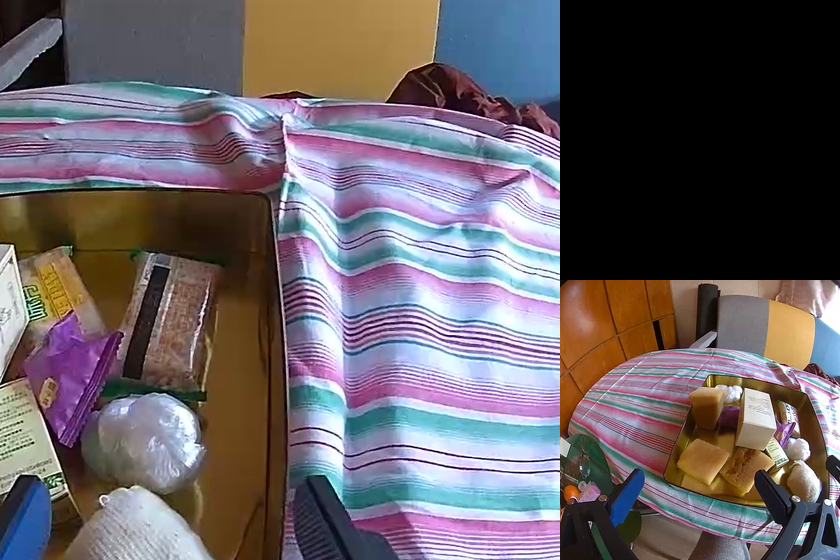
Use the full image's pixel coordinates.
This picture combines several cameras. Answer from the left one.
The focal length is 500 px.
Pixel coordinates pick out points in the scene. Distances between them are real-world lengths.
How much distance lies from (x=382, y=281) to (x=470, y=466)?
140 millimetres

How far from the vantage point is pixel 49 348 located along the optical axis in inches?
8.81

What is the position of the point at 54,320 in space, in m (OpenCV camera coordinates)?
(-0.128, 0.022, 0.266)

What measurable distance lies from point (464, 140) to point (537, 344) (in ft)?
0.778

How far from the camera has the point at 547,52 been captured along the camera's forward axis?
0.881 meters

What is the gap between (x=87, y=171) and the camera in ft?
1.338

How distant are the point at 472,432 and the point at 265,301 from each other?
150 mm

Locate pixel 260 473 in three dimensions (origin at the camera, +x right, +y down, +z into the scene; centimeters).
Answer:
(-0.7, 9.5, 23.4)

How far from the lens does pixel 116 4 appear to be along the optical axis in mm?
869

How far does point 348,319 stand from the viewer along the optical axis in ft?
1.088

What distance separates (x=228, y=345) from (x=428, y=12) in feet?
2.883

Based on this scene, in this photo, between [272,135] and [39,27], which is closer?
[272,135]

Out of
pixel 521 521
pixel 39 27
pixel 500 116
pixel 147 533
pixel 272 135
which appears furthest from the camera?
pixel 39 27

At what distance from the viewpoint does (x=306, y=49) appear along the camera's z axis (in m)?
0.919

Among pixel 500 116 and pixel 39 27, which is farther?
pixel 39 27

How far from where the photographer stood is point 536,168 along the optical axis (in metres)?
0.484

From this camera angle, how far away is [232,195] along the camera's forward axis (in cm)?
31.3
